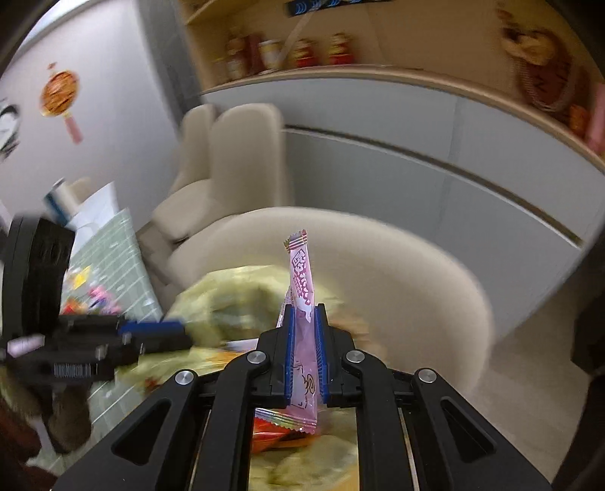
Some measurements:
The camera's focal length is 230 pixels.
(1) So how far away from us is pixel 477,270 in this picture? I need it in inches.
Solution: 22.0 inches
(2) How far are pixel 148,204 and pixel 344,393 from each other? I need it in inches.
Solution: 92.9 inches
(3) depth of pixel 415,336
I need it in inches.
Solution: 7.6 inches
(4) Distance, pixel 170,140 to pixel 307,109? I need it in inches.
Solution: 66.5 inches
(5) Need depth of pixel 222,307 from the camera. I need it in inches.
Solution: 9.5 inches
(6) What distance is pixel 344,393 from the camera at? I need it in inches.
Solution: 2.6 inches
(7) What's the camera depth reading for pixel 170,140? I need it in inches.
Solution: 66.4 inches
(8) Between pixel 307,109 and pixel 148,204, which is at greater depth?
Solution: pixel 148,204
